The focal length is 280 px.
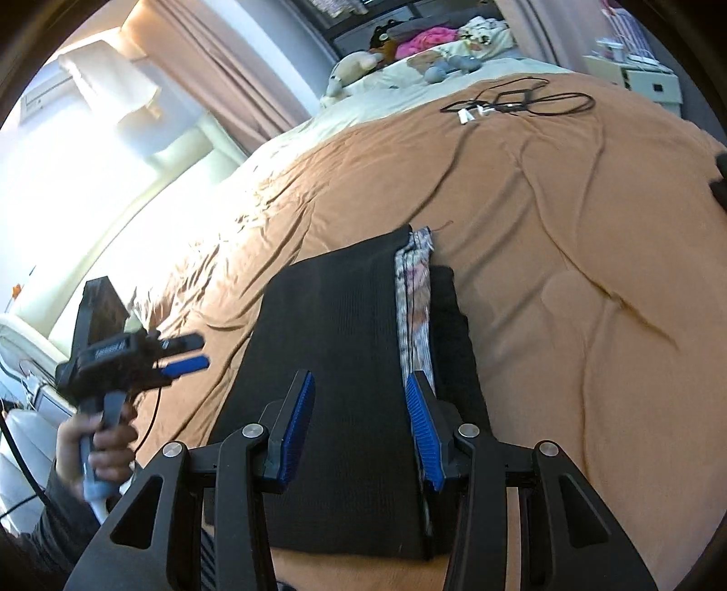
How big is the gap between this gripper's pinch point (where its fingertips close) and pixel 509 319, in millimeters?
150

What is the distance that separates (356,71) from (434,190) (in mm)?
1325

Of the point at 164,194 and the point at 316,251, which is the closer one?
the point at 316,251

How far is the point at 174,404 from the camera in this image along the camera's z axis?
442 millimetres

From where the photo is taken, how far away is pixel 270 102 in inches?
49.13

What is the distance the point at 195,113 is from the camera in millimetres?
1294

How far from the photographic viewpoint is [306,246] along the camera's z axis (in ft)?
1.672

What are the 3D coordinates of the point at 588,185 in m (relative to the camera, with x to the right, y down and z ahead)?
(0.267, -0.146, 0.241)

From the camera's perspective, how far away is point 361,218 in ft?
1.516

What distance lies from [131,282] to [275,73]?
135.5 cm

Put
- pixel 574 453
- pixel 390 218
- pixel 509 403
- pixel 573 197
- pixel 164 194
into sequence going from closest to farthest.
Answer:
pixel 574 453, pixel 509 403, pixel 573 197, pixel 390 218, pixel 164 194

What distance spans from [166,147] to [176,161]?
12.5 centimetres

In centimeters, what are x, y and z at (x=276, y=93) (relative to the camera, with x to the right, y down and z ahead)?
(-50.6, -121.9, 123.6)

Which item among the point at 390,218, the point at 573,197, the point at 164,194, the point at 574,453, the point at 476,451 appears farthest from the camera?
the point at 164,194

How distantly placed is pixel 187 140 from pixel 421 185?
166.5cm

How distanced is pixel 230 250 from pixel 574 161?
0.869 meters

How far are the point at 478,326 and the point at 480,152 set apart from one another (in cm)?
32.1

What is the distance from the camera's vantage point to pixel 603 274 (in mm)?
185

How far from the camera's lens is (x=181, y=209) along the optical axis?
4.002ft

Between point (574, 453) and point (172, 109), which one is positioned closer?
point (574, 453)

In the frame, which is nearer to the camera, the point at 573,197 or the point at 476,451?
the point at 476,451

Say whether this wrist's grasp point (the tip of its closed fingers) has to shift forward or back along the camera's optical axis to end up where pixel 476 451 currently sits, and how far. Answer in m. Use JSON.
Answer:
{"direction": "back", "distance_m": 0.064}

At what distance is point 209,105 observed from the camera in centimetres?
125.2

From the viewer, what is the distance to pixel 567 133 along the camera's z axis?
0.293 meters

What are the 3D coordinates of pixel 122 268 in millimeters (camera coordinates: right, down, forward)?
(-1084, -174, 923)

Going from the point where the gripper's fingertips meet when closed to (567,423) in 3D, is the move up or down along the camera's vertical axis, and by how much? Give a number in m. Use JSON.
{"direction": "down", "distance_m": 0.040}

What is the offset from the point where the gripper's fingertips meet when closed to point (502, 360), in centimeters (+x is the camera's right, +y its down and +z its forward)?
(10.4, 0.4, 7.2)
